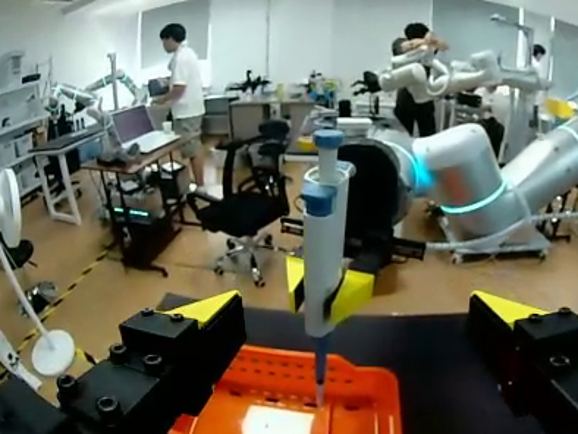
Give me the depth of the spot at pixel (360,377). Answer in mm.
~372 mm
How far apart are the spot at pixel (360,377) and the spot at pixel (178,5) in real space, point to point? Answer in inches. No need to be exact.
~236 in
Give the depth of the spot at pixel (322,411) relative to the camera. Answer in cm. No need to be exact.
~37 cm
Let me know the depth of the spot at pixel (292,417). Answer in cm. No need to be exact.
~37 cm
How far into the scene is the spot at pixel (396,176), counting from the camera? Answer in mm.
~260 mm
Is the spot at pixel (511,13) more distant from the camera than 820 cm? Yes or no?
no
